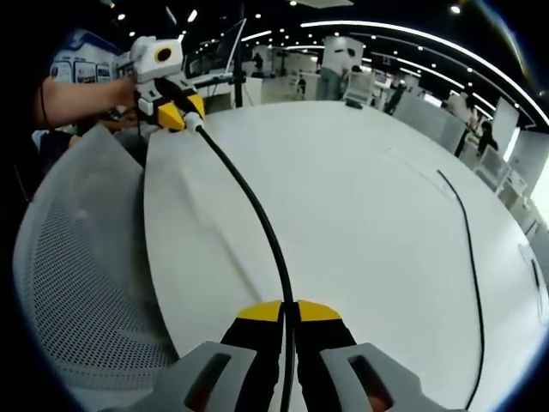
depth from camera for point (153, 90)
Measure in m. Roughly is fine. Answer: 0.16 m
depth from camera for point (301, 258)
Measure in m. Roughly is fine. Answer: 0.20 m
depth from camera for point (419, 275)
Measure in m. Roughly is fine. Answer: 0.18 m
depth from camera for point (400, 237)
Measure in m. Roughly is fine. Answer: 0.22 m
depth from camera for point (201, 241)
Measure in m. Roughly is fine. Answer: 0.20 m
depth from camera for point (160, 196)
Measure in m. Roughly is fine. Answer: 0.26 m
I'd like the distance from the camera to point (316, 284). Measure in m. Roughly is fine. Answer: 0.17 m
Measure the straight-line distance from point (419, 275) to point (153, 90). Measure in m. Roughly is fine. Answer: 0.44 m
